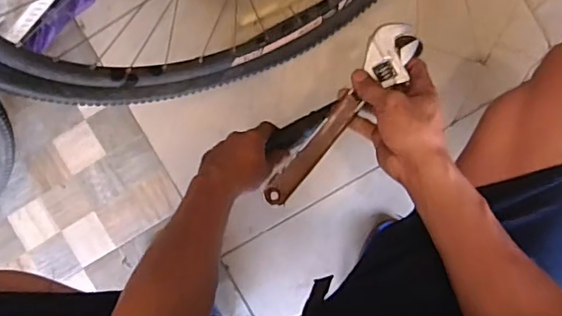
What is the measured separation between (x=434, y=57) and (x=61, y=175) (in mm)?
613

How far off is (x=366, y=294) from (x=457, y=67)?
43.0 centimetres

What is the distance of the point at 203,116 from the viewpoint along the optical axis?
83.4 centimetres

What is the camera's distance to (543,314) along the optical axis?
43.3 centimetres

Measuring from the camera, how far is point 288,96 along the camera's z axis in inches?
32.75

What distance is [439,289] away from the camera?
0.526 meters

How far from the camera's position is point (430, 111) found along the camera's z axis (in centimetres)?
52.3

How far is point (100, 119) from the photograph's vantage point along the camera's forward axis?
84.9 centimetres

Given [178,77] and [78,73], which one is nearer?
[78,73]

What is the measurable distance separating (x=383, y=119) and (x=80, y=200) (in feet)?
1.797

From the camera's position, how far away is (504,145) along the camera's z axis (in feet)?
1.774

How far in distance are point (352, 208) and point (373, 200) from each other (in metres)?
0.034

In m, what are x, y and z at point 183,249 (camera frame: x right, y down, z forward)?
(-0.087, 0.081, 0.478)

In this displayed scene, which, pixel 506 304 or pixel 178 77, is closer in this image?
pixel 506 304

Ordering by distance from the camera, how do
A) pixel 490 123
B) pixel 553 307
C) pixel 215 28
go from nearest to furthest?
pixel 553 307
pixel 490 123
pixel 215 28

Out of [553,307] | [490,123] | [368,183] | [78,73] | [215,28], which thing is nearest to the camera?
[553,307]

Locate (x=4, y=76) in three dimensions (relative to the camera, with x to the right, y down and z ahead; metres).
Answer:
(-0.294, -0.087, 0.572)

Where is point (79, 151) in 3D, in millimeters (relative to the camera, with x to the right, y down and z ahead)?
(-321, -10, 857)

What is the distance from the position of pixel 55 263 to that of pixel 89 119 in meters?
0.240

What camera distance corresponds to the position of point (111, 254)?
85.8cm

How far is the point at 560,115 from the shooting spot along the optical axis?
0.517m

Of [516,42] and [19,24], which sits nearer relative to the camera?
[19,24]

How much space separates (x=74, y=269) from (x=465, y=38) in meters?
0.709
